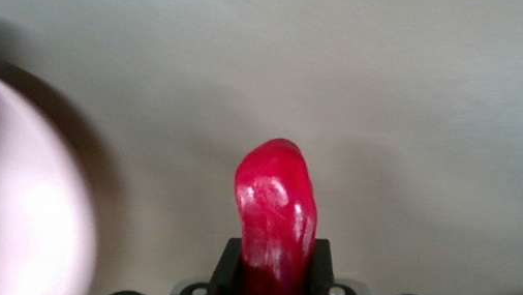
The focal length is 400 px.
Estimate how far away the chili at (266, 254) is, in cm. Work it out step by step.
True size ≈ 2.4 cm
Edge pixels: (241, 254), (311, 255)
Size in the image = √((311 - 241)² + (255 - 254)²) = 70 px
Distance = focal length · true size / size in the image = 400 · 2.4 / 70 = 13.7 cm
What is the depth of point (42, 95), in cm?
23.7
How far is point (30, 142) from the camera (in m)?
0.235
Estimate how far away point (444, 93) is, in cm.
22.1
